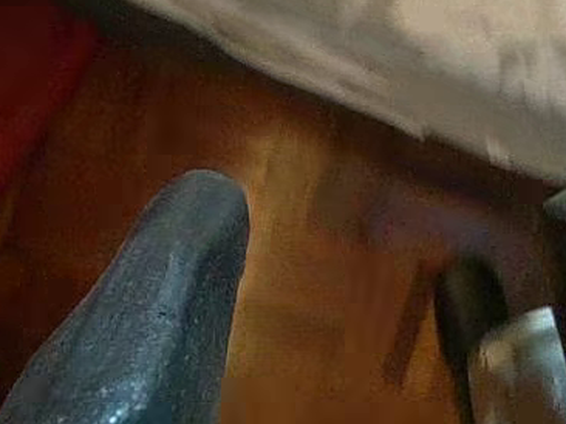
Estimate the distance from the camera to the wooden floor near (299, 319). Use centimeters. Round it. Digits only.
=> 65
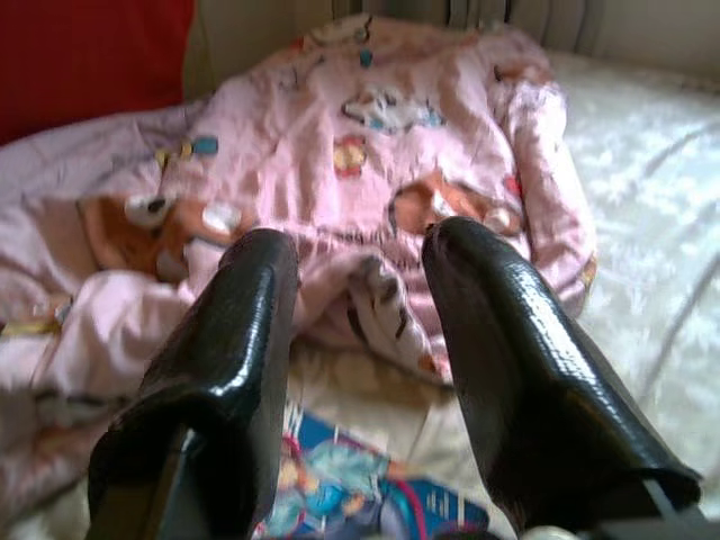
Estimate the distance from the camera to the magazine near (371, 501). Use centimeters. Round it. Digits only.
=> 38
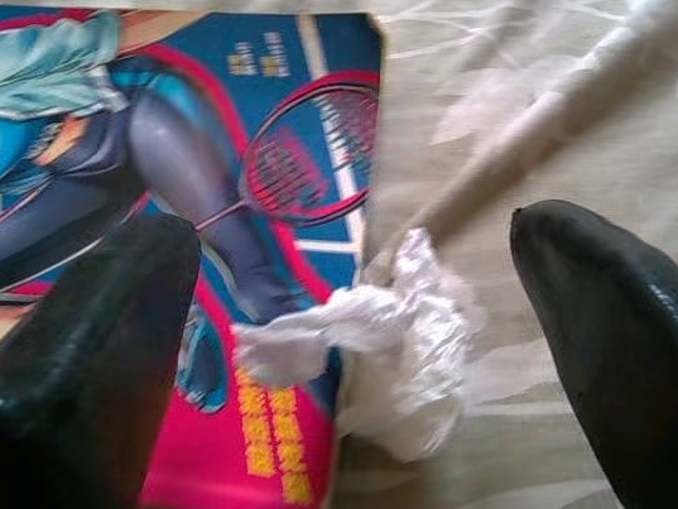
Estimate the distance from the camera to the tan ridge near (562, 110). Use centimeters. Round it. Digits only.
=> 17
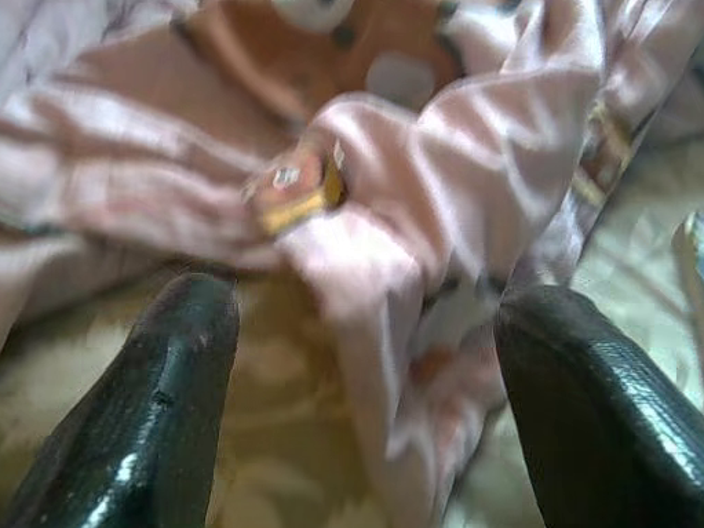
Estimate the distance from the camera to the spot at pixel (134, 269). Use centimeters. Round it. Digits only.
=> 31
